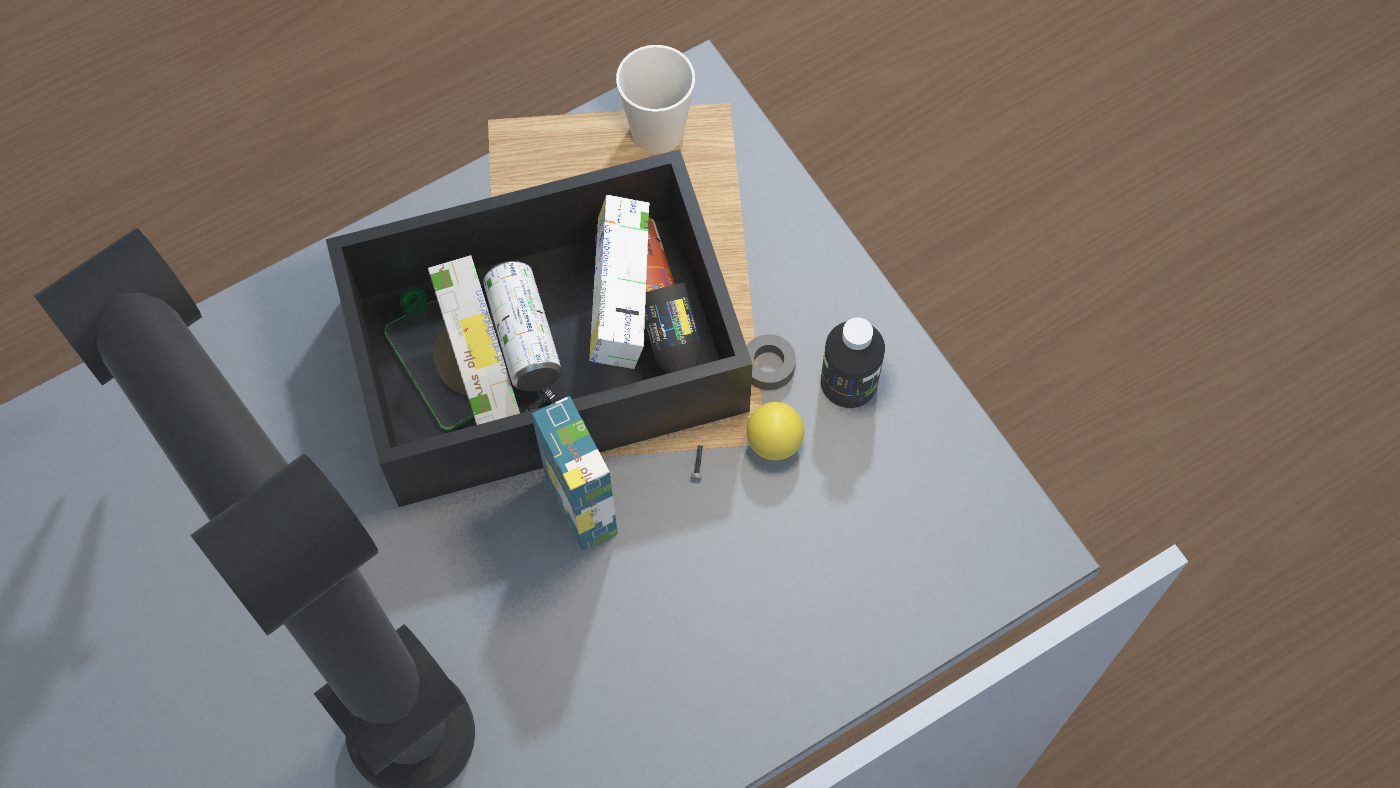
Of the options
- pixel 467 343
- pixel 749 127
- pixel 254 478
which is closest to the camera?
pixel 254 478

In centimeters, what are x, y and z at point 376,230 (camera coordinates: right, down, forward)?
(-33.4, -16.9, 186.4)

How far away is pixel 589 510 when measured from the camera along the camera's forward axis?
5.772ft

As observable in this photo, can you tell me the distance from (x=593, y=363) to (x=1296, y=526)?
1.401 metres

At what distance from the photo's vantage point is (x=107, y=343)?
1469 mm

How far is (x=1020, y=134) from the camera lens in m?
3.121

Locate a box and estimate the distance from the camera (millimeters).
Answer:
(473, 340), 1854 millimeters

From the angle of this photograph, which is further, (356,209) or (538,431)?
(356,209)

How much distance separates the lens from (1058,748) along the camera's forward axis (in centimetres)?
268.9

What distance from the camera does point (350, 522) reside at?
1310mm

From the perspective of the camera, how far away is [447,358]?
190.7 cm

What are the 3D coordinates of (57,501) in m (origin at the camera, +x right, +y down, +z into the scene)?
(-0.666, 0.111, 1.873)

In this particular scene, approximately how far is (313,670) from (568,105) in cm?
156.5

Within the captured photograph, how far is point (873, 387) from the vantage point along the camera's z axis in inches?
74.34

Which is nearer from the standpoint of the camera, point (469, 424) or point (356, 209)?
point (469, 424)

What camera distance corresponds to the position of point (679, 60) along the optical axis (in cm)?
197.5

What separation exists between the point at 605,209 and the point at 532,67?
138.6cm

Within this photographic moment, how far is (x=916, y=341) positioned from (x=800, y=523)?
0.245 metres
